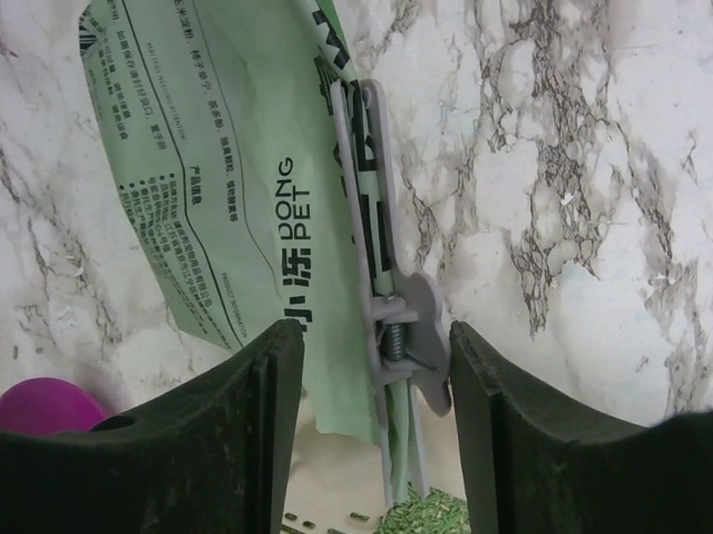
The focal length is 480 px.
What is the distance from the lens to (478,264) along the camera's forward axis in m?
0.303

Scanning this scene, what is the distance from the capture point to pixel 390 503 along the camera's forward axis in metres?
0.175

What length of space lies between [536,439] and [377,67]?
0.266 metres

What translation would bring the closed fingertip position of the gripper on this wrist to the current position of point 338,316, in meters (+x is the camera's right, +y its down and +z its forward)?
(-0.013, -0.001, 0.039)

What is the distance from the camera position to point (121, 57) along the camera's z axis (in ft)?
0.637

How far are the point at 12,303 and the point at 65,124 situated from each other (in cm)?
10.9

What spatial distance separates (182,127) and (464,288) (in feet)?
0.614

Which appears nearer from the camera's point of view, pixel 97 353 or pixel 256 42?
pixel 256 42

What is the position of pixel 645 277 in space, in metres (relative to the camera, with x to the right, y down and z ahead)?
(0.194, 0.007, 0.309)

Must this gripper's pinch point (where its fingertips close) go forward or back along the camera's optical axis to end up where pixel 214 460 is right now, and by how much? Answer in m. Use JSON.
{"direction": "back", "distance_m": 0.072}

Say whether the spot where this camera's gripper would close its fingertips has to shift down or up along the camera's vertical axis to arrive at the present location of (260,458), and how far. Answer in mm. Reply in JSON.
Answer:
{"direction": "down", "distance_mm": 20}

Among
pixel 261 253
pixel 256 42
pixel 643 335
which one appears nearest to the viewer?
pixel 256 42

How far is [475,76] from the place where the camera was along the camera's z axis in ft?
0.943

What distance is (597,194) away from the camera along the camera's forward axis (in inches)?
11.81

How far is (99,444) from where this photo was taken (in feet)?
0.163

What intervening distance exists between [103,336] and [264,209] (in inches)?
6.76

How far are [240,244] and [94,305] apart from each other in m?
0.149

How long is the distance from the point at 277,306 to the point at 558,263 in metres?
0.195

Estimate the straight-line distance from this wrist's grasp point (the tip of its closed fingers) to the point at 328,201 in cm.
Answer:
5.8

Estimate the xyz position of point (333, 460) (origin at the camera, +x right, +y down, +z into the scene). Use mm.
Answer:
(-10, 84, 211)

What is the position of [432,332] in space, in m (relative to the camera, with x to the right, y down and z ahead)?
(0.022, 0.019, 0.139)

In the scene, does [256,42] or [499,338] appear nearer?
[256,42]

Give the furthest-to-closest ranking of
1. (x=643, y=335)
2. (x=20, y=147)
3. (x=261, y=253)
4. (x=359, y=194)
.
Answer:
(x=643, y=335)
(x=20, y=147)
(x=261, y=253)
(x=359, y=194)

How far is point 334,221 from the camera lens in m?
0.183

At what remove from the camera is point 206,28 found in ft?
0.643

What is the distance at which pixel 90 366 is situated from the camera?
303 millimetres
